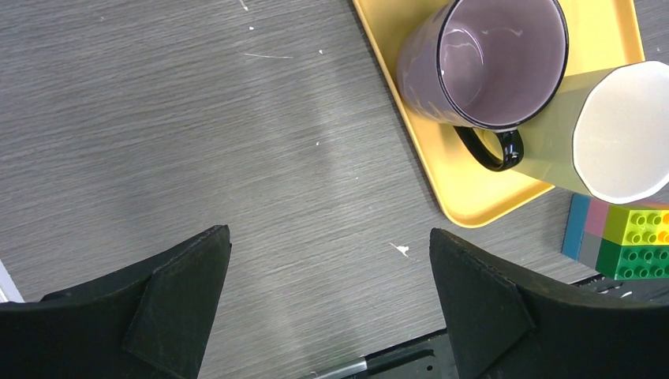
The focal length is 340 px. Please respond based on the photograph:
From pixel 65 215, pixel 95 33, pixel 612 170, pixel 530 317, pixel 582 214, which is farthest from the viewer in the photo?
pixel 582 214

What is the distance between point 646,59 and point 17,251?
1.879 feet

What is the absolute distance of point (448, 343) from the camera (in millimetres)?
353

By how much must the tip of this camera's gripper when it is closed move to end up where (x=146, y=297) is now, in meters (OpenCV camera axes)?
(-0.044, 0.008, -0.066)

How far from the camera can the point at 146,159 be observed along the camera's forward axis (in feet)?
0.88

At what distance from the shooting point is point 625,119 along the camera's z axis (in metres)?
0.20

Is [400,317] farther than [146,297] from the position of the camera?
Yes

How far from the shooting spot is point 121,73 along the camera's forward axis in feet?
0.83

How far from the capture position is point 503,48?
0.838 feet

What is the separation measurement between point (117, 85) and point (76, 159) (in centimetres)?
6.6

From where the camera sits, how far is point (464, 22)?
0.27 meters

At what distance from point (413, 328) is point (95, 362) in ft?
1.06

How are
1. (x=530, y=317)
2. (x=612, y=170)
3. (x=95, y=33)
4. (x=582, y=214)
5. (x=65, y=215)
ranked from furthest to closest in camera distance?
(x=582, y=214) > (x=65, y=215) > (x=95, y=33) > (x=612, y=170) > (x=530, y=317)

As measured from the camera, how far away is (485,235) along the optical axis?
33.3 cm

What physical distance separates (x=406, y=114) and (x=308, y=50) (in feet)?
0.31

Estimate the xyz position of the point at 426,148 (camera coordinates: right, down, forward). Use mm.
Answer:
(81, -38, 300)

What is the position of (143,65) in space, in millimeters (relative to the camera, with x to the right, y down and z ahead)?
(-144, -95, 254)

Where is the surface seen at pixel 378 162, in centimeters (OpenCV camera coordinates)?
(3.9, -2.6, 29.9)

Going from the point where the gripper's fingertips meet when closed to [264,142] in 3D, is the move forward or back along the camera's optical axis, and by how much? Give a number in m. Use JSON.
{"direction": "forward", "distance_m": 0.131}

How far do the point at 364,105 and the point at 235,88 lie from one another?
10.5cm

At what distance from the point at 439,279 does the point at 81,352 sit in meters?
0.11

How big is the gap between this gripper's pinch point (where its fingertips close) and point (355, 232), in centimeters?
16.4

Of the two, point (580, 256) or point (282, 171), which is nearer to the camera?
point (282, 171)

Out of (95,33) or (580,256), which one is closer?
(95,33)

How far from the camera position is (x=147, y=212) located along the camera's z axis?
0.28 meters

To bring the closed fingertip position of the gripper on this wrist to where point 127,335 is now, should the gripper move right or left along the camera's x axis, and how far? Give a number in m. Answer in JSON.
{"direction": "left", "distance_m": 0.044}

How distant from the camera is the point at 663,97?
0.20m
